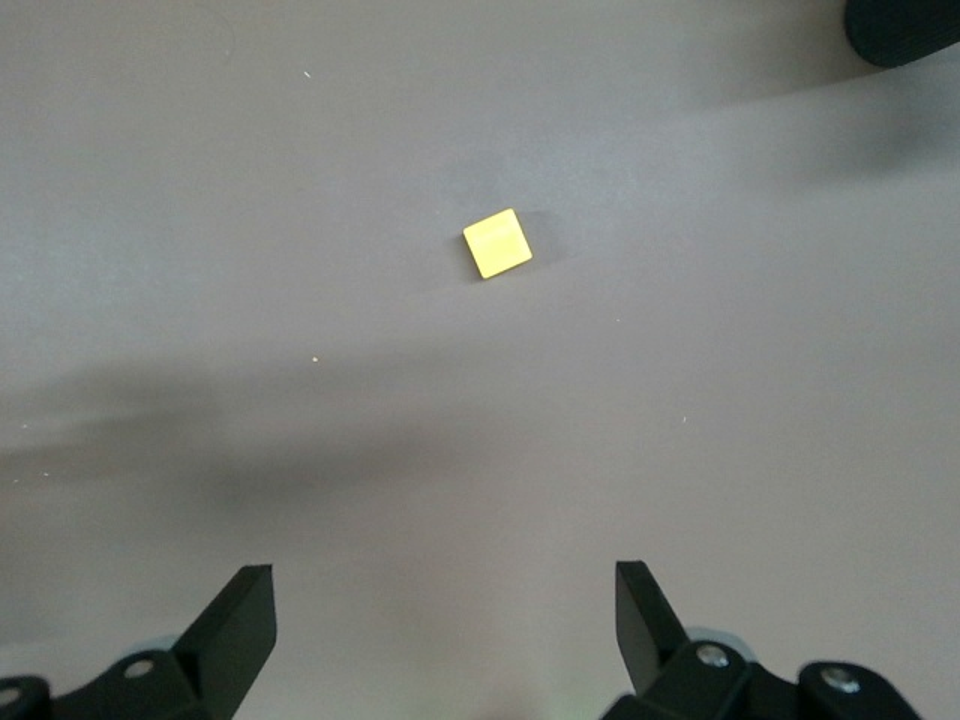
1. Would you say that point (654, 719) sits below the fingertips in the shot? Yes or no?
Yes
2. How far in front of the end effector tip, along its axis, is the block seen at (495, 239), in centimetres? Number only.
38.8
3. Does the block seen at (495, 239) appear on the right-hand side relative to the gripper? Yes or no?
Yes
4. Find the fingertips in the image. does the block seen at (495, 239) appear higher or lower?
Higher
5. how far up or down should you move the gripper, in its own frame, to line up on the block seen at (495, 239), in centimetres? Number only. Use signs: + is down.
-12.9
